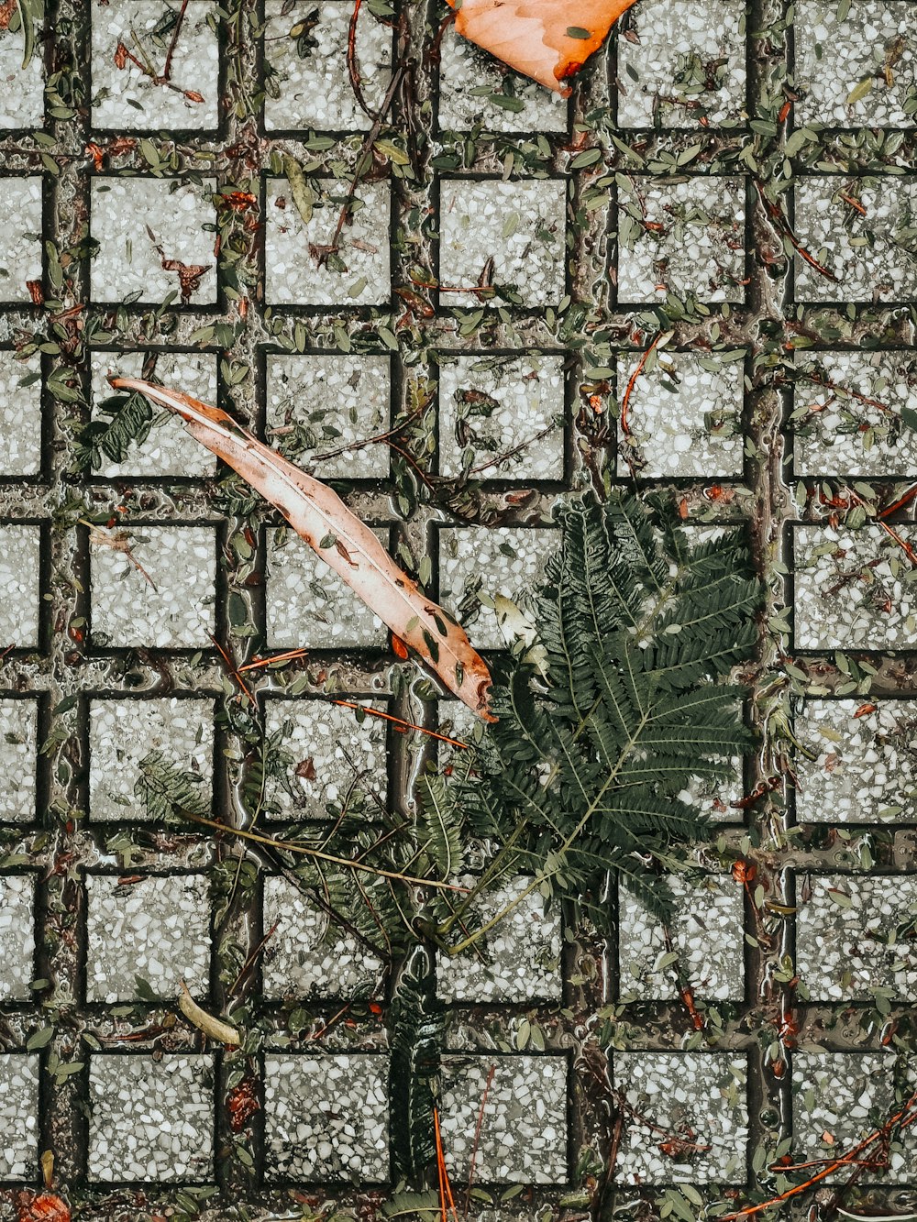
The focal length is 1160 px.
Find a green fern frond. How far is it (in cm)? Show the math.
Pixel: (623, 700)
Opposite edges: (465, 946), (678, 524)
Span in pixels = sqrt((678 - 465)^2 + (946 - 524)^2) = 473 px
Real span ≈ 16.4 cm
Distance = focal length * real span / span in pixels = 1160 * 16.4 / 473 = 40.2 cm
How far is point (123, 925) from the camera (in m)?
0.419
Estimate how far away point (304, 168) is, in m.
0.416
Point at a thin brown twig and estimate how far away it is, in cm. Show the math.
Pixel: (322, 857)
Opposite edges: (182, 813), (464, 891)
Span in pixels = sqrt((464 - 182)^2 + (891 - 813)^2) = 293 px
Real span ≈ 10.3 cm
Distance = focal length * real span / span in pixels = 1160 * 10.3 / 293 = 40.8 cm
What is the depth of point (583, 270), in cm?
41.9
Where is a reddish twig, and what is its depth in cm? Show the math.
Pixel: (403, 722)
Opposite edges: (332, 700), (468, 747)
Span in pixels = sqrt((468 - 332)^2 + (747 - 700)^2) = 144 px
Real span ≈ 5.2 cm
Distance = focal length * real span / span in pixels = 1160 * 5.2 / 144 = 41.9 cm
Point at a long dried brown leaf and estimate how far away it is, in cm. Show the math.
Pixel: (337, 539)
Opposite edges: (114, 378), (491, 715)
Span in pixels = sqrt((491 - 114)^2 + (715 - 378)^2) = 506 px
Real span ≈ 17.9 cm
Distance = focal length * real span / span in pixels = 1160 * 17.9 / 506 = 41.0 cm
